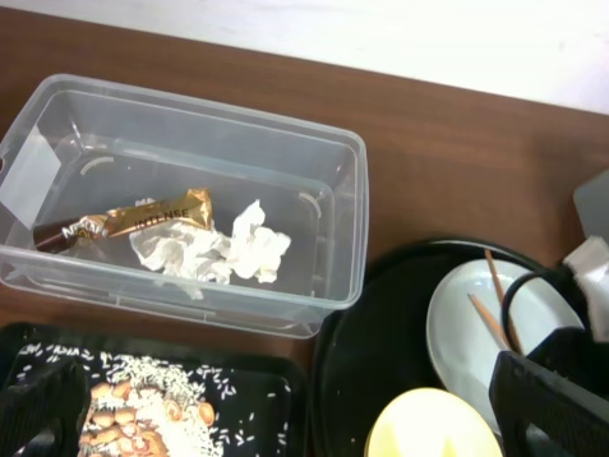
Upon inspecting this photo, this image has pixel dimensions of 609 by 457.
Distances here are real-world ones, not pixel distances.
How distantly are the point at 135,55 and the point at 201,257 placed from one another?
332mm

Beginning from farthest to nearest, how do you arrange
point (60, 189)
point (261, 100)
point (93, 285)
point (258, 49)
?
point (258, 49) > point (261, 100) > point (60, 189) > point (93, 285)

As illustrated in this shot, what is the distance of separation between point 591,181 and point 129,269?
585 millimetres

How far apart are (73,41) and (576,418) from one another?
2.174 feet

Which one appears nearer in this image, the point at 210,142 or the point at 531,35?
the point at 210,142

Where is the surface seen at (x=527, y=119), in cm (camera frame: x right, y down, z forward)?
(34.6, -16.9, 64.8)

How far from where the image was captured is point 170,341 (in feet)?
1.28

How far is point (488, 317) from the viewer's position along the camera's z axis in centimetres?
46.2

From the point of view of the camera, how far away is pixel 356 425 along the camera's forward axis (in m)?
0.39

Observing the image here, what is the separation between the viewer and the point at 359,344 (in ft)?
1.40

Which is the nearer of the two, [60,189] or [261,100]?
[60,189]

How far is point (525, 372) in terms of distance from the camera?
84mm

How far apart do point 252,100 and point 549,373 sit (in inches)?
20.91

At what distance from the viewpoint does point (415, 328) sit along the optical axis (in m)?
0.45

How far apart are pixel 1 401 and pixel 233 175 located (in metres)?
0.43

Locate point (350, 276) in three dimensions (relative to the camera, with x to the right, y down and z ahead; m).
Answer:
(0.039, 0.041, 0.355)

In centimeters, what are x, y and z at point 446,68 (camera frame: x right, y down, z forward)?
(21.1, -23.9, 62.3)

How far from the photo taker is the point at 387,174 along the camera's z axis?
54.3 centimetres

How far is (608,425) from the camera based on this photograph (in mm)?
64

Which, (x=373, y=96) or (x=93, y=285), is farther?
(x=373, y=96)

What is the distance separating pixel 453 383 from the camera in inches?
16.62

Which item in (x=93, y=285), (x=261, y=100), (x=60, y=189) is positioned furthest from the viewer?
(x=261, y=100)

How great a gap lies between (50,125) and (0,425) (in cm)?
40.9
